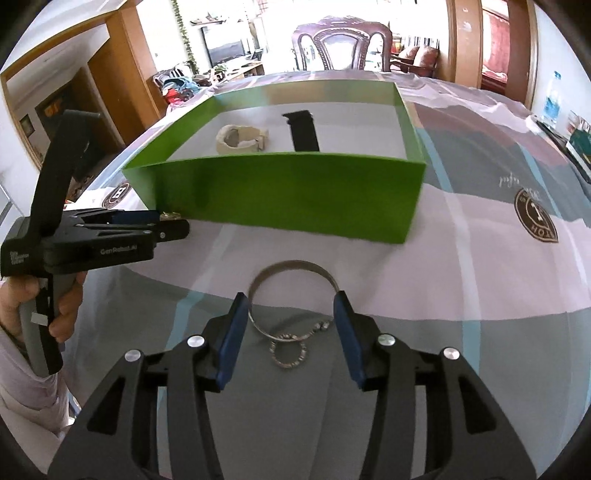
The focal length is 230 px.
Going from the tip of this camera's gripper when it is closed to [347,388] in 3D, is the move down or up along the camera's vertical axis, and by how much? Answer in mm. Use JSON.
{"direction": "down", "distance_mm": 48}

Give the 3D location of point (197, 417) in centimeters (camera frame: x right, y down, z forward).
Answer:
(-2.5, 4.6, 4.2)

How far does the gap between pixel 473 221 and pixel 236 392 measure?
9.19 inches

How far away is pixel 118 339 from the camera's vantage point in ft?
0.474

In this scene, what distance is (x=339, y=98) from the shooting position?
0.258 meters

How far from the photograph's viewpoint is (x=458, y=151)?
22.4cm

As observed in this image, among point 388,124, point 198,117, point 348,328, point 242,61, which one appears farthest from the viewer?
point 242,61

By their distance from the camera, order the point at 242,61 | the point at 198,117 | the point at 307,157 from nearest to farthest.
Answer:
the point at 307,157 < the point at 198,117 < the point at 242,61

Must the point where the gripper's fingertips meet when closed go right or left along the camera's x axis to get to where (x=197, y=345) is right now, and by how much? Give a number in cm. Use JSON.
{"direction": "left", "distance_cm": 3.6}

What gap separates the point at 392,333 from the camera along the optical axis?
0.122 metres

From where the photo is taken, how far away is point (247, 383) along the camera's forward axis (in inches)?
4.64

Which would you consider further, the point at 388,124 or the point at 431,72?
the point at 431,72

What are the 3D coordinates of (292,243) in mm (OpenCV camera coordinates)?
(0, 3, 179)

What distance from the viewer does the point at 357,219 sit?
0.154 m

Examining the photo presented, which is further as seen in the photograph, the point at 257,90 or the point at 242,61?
the point at 242,61

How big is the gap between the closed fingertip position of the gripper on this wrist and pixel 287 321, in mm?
20

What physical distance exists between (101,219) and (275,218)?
0.173 metres

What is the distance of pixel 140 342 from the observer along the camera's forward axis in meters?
0.142

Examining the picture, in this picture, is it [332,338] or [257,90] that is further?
[257,90]

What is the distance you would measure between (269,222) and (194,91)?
126.20 inches

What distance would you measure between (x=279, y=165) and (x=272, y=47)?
5.832m

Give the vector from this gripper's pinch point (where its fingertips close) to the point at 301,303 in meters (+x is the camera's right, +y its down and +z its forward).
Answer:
(0.005, 0.005, 0.018)

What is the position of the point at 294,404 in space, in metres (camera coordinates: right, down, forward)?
(0.001, 0.095, 0.106)

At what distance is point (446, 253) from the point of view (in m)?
0.147

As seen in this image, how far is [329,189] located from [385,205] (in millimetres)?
37

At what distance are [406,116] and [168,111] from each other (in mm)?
3300

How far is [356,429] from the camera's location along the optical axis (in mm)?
90
